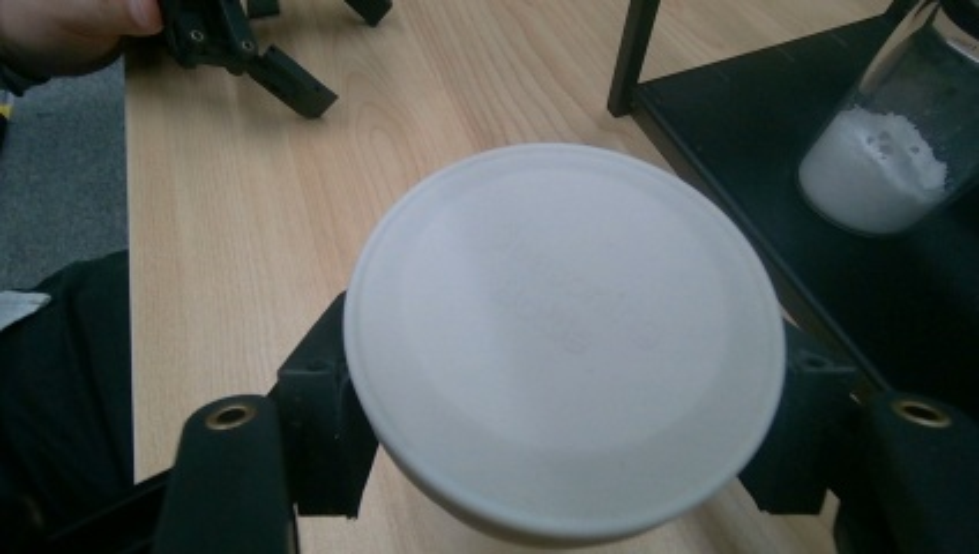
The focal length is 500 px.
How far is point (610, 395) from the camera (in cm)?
6.6
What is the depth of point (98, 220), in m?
1.025
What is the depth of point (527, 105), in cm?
29.8
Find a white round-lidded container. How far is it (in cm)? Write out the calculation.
Location: (564, 335)
Endpoints: (370, 424), (756, 258)
Size in pixels = sqrt((756 - 370)^2 + (424 - 258)^2) = 420 px
Actual size: about 6.0 cm
Distance = focal length * actual size / size in pixels = 500 * 6.0 / 420 = 7.1 cm
